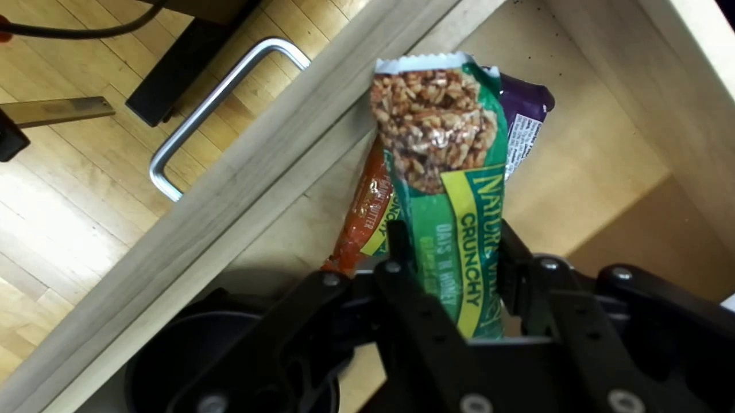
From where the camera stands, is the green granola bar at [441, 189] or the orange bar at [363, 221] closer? Closer: the green granola bar
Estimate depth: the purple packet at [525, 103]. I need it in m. Depth: 0.232 m.
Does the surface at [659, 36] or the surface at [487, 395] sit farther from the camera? The surface at [659, 36] is the farther one.
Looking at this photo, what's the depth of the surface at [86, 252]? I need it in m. Depth: 1.044 m.
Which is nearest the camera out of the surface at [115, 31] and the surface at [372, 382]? The surface at [115, 31].
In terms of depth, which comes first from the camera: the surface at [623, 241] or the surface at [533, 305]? Looks like the surface at [533, 305].
